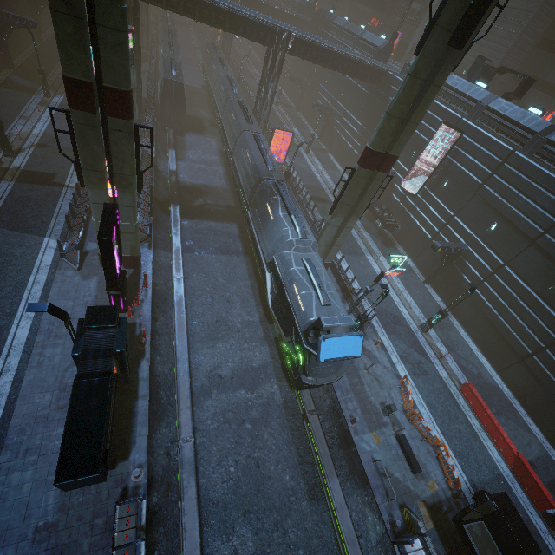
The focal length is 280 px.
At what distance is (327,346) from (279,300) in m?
4.85

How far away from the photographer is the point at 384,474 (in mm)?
14141

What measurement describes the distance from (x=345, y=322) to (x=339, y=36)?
1875 inches

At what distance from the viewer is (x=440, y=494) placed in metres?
14.3

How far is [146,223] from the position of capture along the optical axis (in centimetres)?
2017

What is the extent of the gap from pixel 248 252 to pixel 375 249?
13.2 m

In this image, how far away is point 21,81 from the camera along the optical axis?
28688 mm

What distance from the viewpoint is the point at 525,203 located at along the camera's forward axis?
1998 cm

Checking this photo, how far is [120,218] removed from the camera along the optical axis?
48.6ft

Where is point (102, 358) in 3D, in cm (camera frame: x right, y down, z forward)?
(-655, 304, 1041)

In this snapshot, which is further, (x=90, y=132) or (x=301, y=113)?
(x=301, y=113)

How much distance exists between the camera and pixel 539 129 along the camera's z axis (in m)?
19.8

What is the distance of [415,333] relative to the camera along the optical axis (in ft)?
71.6

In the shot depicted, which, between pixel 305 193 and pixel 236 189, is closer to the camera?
pixel 236 189

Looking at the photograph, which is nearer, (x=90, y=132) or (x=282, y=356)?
(x=90, y=132)

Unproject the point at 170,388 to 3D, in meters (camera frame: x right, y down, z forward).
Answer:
(-5.65, 5.83, 14.63)

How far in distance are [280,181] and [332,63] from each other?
62.0 ft

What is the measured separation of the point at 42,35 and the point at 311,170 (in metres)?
42.1

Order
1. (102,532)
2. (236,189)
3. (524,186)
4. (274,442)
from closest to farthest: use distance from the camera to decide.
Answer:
(102,532)
(274,442)
(524,186)
(236,189)

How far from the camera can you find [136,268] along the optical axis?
17.8m

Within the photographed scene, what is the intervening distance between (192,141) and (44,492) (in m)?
33.9

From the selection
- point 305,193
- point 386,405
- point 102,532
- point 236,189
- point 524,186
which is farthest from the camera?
point 305,193

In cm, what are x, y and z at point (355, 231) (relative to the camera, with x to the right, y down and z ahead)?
(820, -481, 2933)
